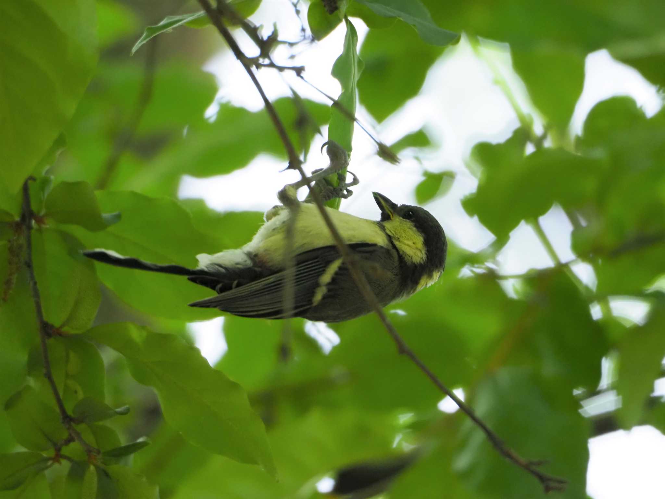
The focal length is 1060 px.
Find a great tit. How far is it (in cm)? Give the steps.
Pixel: (318, 264)
Opposite edges: (84, 253), (445, 248)
Apparent size = sqrt((445 - 84)**2 + (253 - 248)**2) = 361 px
Physical size ~ 13.9 cm
Distance from the camera = focal length * physical size / apparent size = 1060 * 13.9 / 361 = 40.8 cm
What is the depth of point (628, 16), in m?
0.34
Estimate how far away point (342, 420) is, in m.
0.44
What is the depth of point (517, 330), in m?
0.42
